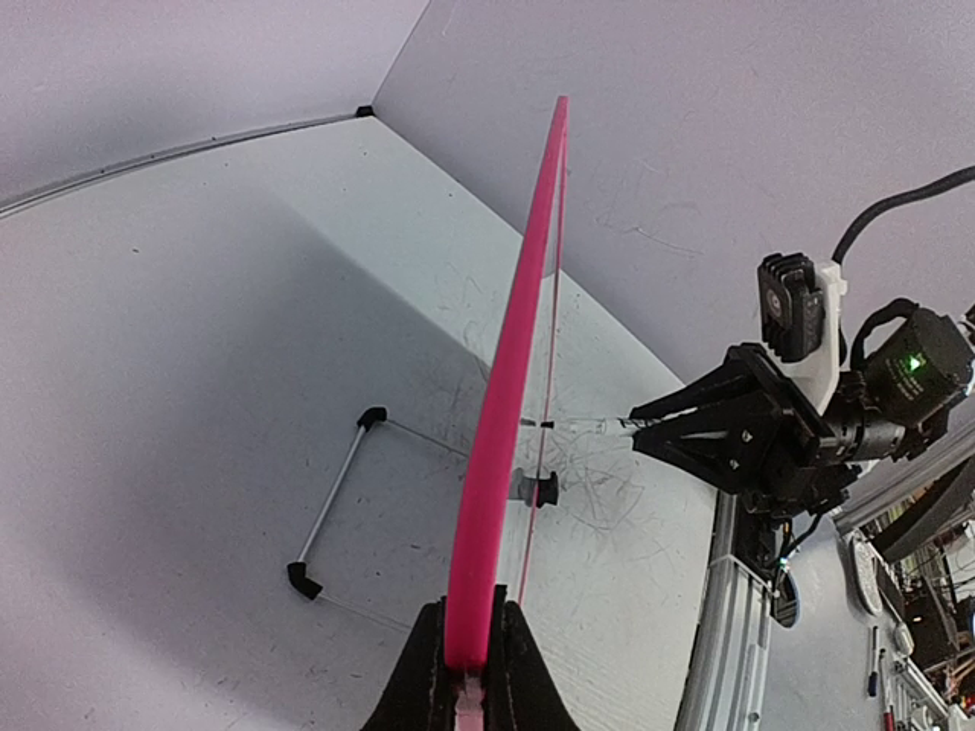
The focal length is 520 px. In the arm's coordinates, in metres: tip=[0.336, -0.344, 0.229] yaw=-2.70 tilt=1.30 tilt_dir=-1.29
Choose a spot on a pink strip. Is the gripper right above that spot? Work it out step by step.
Pink strip: pixel (492, 456)
Where the gripper would land: (272, 705)
Offset right in the image ≈ -0.019 m, ignoring height (the point only appears right of the landing spot because of the viewpoint)
Offset up in the image ≈ 0.012 m
Image right, in the arm's axes = (cos(yaw), sin(yaw)) = (cos(-2.70), sin(-2.70)) = (-0.904, -0.427)
Image up, in the arm's axes = (-sin(yaw), cos(yaw)) = (0.427, -0.904)
Move = offset right × image right + offset up × image up = -0.019 × (-0.904, -0.427) + 0.012 × (0.427, -0.904) = (0.022, -0.003) m
New position = tip + move = (0.336, -0.344) + (0.022, -0.003) = (0.358, -0.347) m
Distance to move = √(0.022² + (-0.003)²) = 0.022 m
Lined up (within 0.02 m)? 0.022 ≥ 0.02, so no
